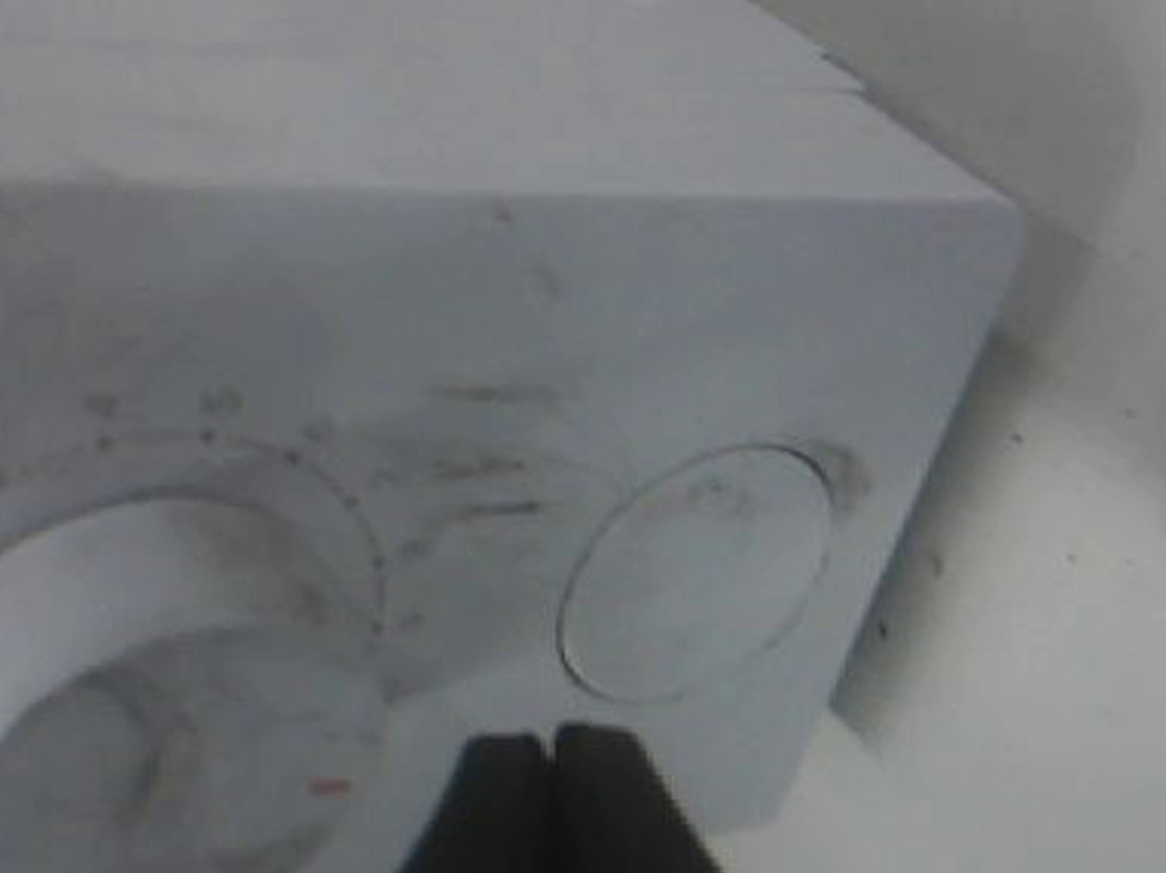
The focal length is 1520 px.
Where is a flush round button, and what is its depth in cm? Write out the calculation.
Position in the image: (700, 575)
Edge pixels: (561, 650), (827, 500)
Apparent size = sqrt((827 - 561)^2 + (650 - 500)^2) = 305 px
True size ≈ 3.4 cm
Depth = focal length * true size / apparent size = 1520 * 3.4 / 305 = 16.9 cm
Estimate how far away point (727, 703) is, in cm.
18.2
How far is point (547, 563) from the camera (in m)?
0.154
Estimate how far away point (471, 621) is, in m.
0.153
